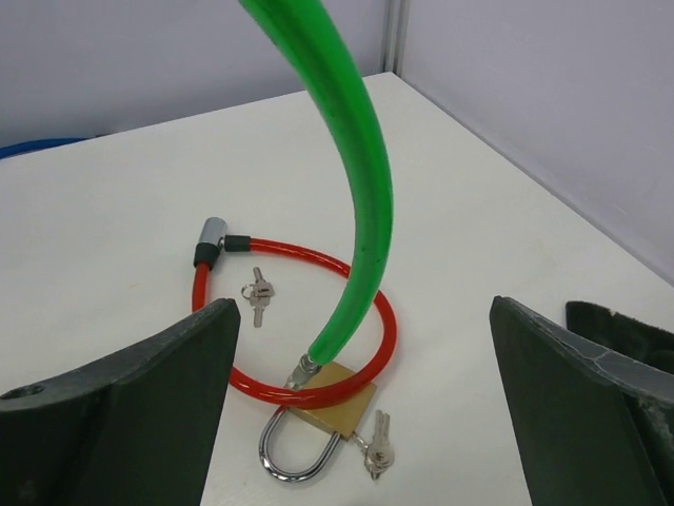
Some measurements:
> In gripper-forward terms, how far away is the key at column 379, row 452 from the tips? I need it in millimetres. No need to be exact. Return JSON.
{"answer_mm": 21}
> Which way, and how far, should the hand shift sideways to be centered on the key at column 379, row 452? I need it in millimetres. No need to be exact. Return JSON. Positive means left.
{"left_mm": -9}
